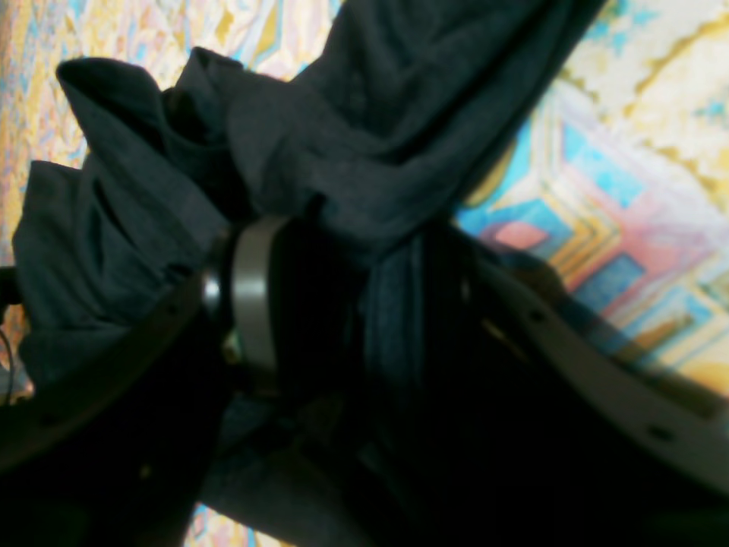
The distance between the lens and the spot at (x=648, y=365) is 84 millimetres.
The camera is separated from the spot at (x=661, y=181) by 83 millimetres.
Along the camera's viewing axis, the spot at (x=695, y=150) is 80 millimetres out.
The spot at (x=676, y=71) sits 81 millimetres from the camera.
The 3D distance between the spot at (x=695, y=150) and the spot at (x=676, y=71) comes to 16 millimetres.
